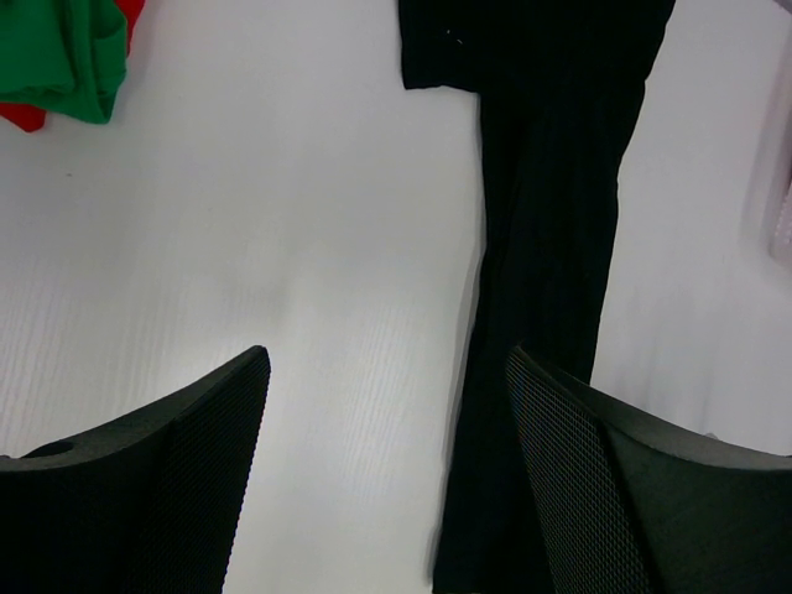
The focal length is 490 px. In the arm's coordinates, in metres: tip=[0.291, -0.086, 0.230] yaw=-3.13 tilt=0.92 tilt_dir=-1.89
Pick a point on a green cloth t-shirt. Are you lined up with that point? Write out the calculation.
Green cloth t-shirt: at (62, 46)
Going straight down, the gripper lands at: (266, 318)
Gap right in the image ~ -0.113 m
Gap up in the image ~ 0.147 m
Image right, in the arm's axes = (cos(yaw), sin(yaw)) = (cos(-3.13), sin(-3.13)) = (-1.000, -0.012)
Image up, in the arm's axes = (-sin(yaw), cos(yaw)) = (0.012, -1.000)
Move = gap right * image right + gap up * image up = -0.113 * (-1.000, -0.012) + 0.147 * (0.012, -1.000) = (0.115, -0.146) m
New position = tip + move = (0.291, -0.086) + (0.115, -0.146) = (0.406, -0.232) m
Length of the move = sqrt(0.115**2 + (-0.146)**2) = 0.186 m
Lined up (within 0.02 m)? 0.186 >= 0.02, so no
